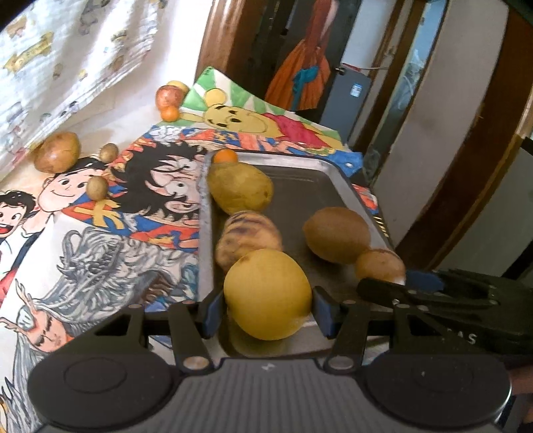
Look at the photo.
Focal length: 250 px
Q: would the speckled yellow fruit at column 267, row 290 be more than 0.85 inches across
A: Yes
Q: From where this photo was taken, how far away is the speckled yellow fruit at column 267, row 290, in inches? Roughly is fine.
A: Maybe 5 inches.
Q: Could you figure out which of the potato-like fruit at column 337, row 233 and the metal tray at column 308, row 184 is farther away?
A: The more distant is the metal tray.
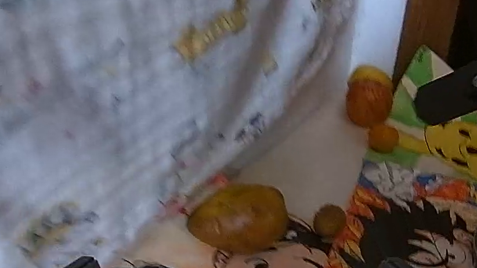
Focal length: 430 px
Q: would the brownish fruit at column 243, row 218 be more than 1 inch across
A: Yes
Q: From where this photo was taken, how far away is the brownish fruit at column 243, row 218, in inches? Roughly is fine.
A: Maybe 12 inches.
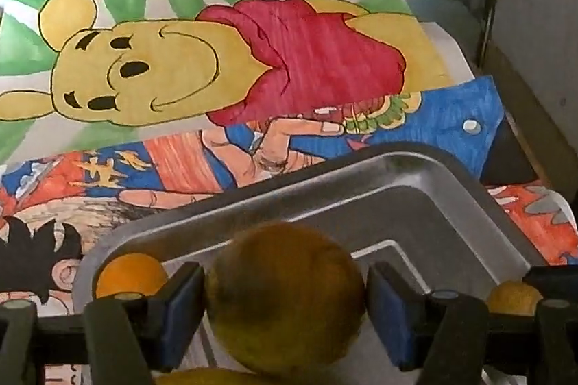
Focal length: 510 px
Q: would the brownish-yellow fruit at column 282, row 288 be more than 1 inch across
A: Yes
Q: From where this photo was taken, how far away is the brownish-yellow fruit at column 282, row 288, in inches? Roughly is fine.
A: Maybe 5 inches.
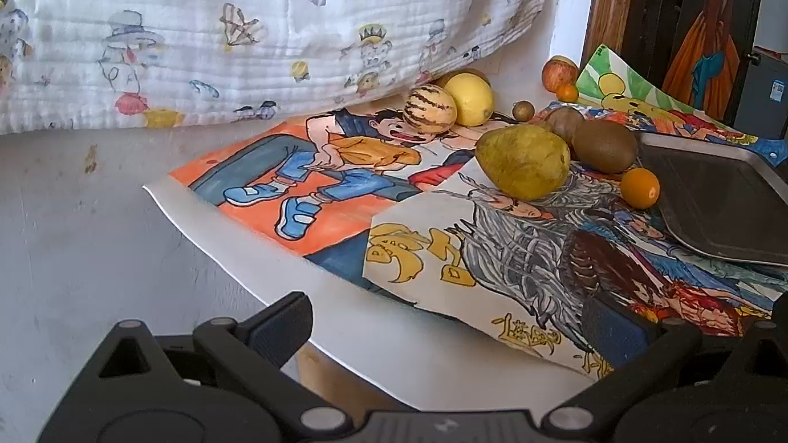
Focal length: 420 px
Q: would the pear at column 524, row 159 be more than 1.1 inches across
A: Yes
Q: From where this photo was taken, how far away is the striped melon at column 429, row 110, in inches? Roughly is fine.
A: Maybe 15 inches.
